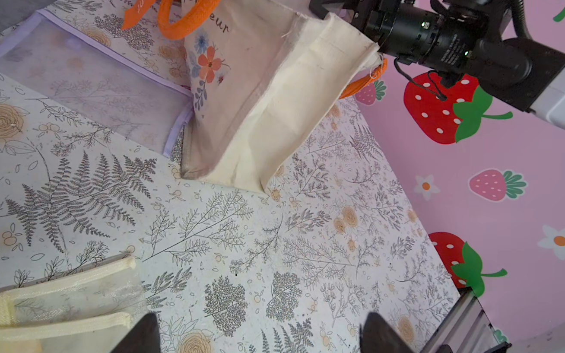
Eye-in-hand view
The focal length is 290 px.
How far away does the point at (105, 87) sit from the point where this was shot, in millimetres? Somewhere near 380 mm.
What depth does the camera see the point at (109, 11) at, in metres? Roughly 0.434 m.
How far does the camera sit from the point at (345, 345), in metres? Close to 0.440 m.
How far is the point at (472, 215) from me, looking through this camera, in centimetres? 68.5 cm.
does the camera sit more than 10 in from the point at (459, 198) yep
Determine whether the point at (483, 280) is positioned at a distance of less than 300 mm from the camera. nope
